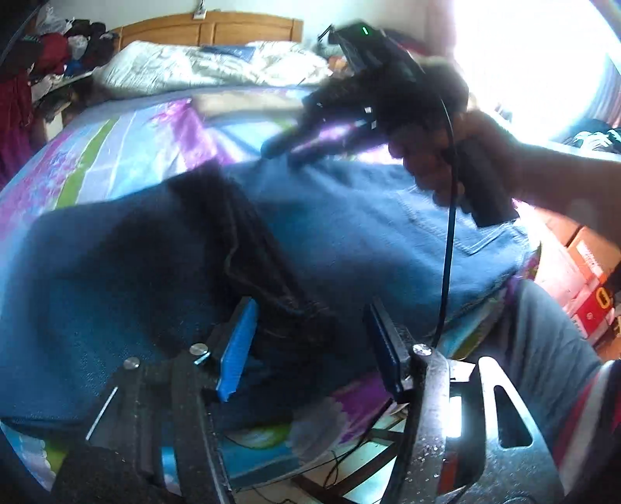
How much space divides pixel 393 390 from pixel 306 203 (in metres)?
0.210

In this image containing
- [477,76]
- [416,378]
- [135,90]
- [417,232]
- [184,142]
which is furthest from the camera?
[477,76]

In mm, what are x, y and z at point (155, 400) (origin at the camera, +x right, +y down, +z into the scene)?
(-52, 52, 56)

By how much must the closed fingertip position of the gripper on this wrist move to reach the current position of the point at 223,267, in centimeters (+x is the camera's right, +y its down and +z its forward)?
(-6.9, -1.8, 5.3)

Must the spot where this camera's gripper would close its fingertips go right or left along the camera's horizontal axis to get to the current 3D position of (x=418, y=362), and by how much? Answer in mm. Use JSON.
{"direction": "right", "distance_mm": 39}

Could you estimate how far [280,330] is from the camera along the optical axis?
5.92 inches

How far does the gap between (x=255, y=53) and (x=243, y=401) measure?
1628 mm

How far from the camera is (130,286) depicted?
158mm

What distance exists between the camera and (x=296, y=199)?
0.253 metres

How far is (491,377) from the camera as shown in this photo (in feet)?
0.178

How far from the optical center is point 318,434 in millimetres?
114

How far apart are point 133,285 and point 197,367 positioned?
14.3cm

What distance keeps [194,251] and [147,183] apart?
0.611ft

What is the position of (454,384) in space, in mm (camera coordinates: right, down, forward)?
(51, 48, 62)

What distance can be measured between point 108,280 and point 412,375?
0.228 m

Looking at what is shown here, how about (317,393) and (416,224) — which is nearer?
(317,393)

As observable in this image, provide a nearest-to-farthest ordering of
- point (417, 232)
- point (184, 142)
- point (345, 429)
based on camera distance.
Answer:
point (345, 429) → point (417, 232) → point (184, 142)

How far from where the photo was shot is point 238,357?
3.35 inches

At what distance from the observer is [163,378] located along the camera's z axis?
63 millimetres

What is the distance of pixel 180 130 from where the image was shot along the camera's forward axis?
0.440 m

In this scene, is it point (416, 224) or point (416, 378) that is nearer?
point (416, 378)

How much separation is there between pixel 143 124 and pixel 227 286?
0.612 meters

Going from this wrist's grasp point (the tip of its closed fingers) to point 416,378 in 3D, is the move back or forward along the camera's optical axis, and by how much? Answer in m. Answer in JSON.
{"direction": "back", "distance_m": 0.064}

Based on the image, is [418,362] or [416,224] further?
[416,224]

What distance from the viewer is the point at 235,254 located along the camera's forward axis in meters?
0.189

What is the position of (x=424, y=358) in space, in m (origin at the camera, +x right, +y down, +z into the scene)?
(0.041, 0.039, 0.071)

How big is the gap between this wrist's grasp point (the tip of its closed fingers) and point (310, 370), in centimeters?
4.5
